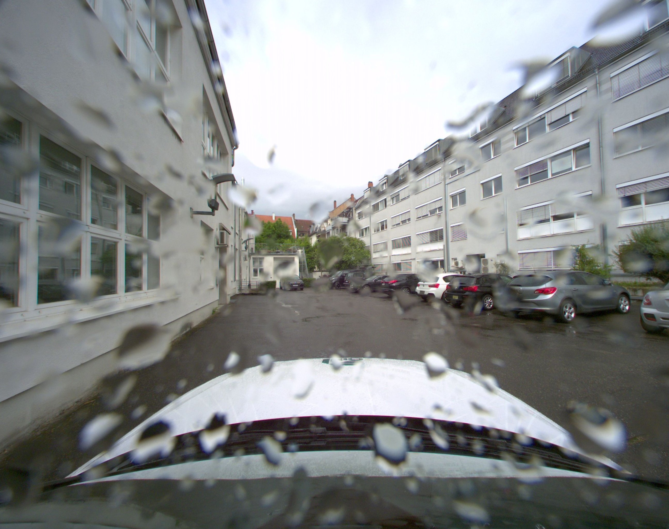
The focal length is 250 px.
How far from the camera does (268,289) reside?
19.4 metres

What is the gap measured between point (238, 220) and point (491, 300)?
59.9 feet

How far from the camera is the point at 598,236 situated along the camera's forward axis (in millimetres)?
14281

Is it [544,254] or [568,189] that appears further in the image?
[544,254]

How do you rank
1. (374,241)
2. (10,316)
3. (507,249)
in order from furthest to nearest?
1. (374,241)
2. (507,249)
3. (10,316)

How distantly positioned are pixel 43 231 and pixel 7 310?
87 cm

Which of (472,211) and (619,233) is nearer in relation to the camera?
(619,233)

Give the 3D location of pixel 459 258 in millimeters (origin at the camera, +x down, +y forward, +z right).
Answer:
(-436, 23412, 11271)

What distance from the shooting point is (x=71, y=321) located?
2.69 m

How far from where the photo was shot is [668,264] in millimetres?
9416

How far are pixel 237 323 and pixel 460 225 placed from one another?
22040 millimetres

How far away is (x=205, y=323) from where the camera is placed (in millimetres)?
7537

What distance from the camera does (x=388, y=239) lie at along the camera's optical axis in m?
34.9

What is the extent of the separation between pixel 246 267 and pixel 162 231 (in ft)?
75.8

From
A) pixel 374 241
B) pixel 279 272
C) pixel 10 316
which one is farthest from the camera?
pixel 374 241

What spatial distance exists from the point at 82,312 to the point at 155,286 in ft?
8.88

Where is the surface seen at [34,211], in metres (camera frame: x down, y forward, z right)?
(-0.54, 2.66, -3.24)

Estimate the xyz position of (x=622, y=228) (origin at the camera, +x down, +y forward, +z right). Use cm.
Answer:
(-180, 1336, 1514)

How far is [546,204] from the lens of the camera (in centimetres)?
1680

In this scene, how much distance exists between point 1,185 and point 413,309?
1038 cm

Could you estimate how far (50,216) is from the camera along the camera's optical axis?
2848 millimetres

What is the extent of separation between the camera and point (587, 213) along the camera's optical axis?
1746 centimetres

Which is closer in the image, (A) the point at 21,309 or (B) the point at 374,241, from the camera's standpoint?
(A) the point at 21,309
